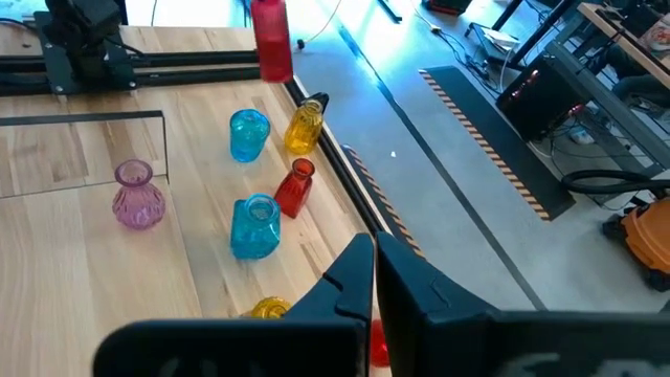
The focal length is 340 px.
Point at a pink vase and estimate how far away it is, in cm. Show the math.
Position in the image: (138, 205)
Endpoints: (112, 205), (155, 187)
Size in the image = √((155 − 112)² + (205 − 187)²) = 47 px
Actual size ≈ 6.1 cm
Depth = focal length × actual size ÷ size in the image = 340 × 6.1 ÷ 47 = 44.1 cm
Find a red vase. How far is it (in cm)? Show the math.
Position in the image: (294, 189)
Endpoints: (282, 180), (308, 192)
Size in the image = √((308 − 282)² + (192 − 180)²) = 29 px
Actual size ≈ 4.7 cm
Depth = focal length × actual size ÷ size in the image = 340 × 4.7 ÷ 29 = 55.1 cm
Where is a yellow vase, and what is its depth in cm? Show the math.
Position in the image: (300, 136)
Endpoints: (292, 120), (319, 133)
Size in the image = √((319 − 292)² + (133 − 120)²) = 30 px
Actual size ≈ 5.6 cm
Depth = focal length × actual size ÷ size in the image = 340 × 5.6 ÷ 30 = 63.5 cm
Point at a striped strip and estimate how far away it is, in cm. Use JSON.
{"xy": [452, 106], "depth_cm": 263.4}
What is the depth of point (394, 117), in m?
2.29
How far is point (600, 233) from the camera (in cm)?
240.8
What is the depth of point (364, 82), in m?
2.41
